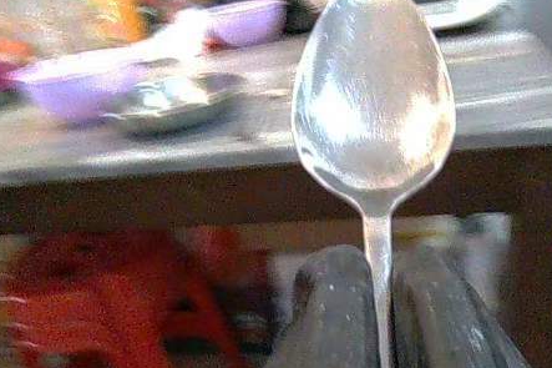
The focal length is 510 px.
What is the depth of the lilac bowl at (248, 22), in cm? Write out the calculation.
Actual span: about 13.2 cm
Endpoints: (212, 29), (284, 17)
Span in pixels = sqrt((284 - 212)^2 + (29 - 17)^2) = 73 px
Distance = focal length * actual span / span in pixels = 510 * 13.2 / 73 = 92.2 cm
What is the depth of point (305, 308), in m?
0.076
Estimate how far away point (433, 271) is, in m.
0.081
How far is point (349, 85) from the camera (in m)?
0.121
